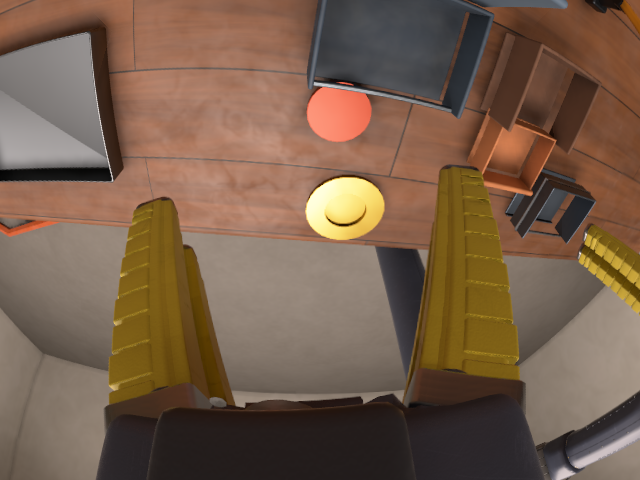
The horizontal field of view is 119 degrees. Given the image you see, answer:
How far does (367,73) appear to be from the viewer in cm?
30.2

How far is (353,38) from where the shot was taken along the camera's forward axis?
27.4 centimetres

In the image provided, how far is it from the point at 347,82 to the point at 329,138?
6.9 cm

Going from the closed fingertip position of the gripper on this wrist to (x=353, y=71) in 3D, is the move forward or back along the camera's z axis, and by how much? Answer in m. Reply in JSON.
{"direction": "forward", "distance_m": 0.154}

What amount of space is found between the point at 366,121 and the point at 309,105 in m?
0.07

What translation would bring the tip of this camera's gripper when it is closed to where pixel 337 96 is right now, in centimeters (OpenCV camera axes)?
(2.5, -14.3, 16.2)

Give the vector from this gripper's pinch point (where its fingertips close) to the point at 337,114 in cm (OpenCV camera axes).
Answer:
(2.5, -12.8, 17.7)

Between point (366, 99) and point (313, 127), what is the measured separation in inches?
2.66

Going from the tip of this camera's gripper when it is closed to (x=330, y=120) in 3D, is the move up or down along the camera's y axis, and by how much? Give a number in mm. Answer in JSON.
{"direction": "up", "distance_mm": 122}

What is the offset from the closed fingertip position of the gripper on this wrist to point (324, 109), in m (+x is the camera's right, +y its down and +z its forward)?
(0.011, -0.132, 0.172)

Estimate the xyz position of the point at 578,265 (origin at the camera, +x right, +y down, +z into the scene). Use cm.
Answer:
(227.6, 22.5, 204.1)

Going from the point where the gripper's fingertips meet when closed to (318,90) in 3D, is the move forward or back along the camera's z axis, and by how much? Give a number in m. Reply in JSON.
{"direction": "forward", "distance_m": 0.156}

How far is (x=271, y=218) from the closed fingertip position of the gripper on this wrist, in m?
0.31

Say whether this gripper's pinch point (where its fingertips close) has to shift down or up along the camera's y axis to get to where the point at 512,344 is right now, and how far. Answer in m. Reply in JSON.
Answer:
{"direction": "down", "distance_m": 0.036}

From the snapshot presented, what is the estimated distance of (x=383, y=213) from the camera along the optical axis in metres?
0.45

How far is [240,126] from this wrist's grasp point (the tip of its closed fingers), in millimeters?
251

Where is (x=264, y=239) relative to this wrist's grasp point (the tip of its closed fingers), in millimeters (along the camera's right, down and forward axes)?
(-290, 9, 1480)

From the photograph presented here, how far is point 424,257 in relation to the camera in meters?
1.80

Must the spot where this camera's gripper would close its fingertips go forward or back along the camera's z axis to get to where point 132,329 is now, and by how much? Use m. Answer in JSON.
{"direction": "back", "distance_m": 0.074}

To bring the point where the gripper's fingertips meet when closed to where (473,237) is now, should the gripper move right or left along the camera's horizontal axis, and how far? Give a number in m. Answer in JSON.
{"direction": "right", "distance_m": 0.054}
